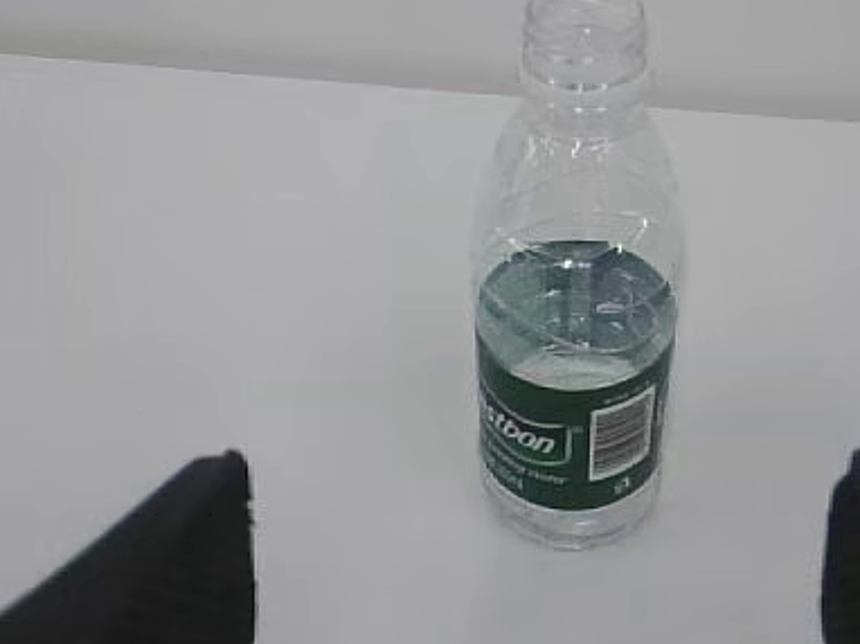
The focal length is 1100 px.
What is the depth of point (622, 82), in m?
0.260
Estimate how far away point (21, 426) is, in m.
0.391
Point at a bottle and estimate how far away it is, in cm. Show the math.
Position in the image: (577, 242)
Endpoints: (473, 272), (681, 272)
Size in pixels = 681 - 473 = 208 px
Actual size ~ 5.6 cm
Distance from the camera = focal length * actual size / size in pixels = 1100 * 5.6 / 208 = 29.6 cm
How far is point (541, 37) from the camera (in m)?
0.262
